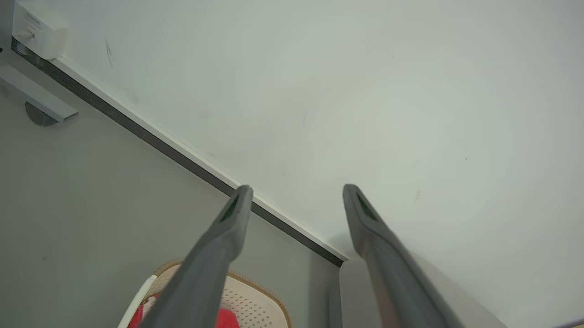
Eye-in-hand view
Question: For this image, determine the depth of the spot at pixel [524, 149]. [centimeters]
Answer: Around 57.3 cm.

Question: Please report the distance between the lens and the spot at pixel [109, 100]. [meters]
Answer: Its depth is about 0.581 m.

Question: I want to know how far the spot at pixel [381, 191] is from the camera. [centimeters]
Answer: Approximately 69.6 cm.

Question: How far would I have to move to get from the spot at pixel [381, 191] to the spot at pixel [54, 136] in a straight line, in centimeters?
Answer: About 86.5 cm apart.

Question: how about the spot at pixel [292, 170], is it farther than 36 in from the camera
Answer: nope

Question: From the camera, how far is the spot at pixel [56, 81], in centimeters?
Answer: About 55.7 cm.

